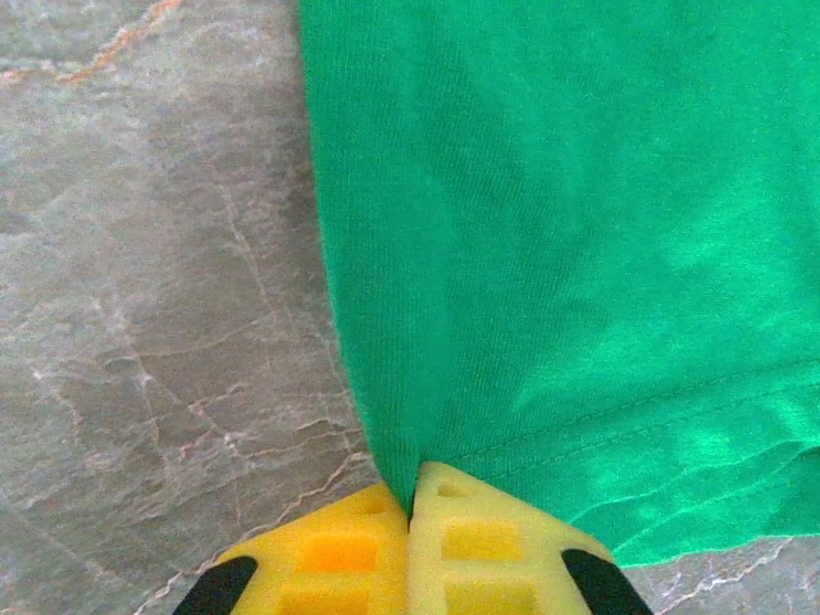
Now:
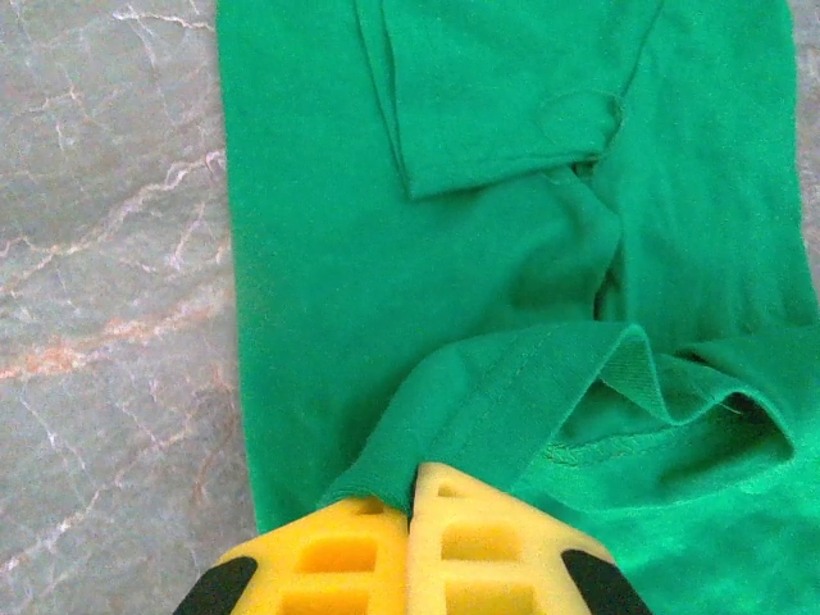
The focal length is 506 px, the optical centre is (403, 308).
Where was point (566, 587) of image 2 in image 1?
on the gripper
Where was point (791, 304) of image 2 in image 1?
out of view
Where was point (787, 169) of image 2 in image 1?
out of view
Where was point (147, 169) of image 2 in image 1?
out of view
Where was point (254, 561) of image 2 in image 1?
on the gripper
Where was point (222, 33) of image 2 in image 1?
out of view
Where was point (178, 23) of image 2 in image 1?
out of view
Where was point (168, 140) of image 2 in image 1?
out of view
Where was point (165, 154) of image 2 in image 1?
out of view
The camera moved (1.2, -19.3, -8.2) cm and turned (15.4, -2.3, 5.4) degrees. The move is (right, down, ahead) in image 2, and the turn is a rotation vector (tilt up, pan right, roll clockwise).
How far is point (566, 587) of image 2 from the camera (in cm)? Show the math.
In image 1: it moves with the camera, so can't triangulate
Depth by eye ≈ 5.6 cm
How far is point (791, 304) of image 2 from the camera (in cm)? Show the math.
In image 1: out of view, so can't triangulate
Depth by eye ≈ 21.0 cm
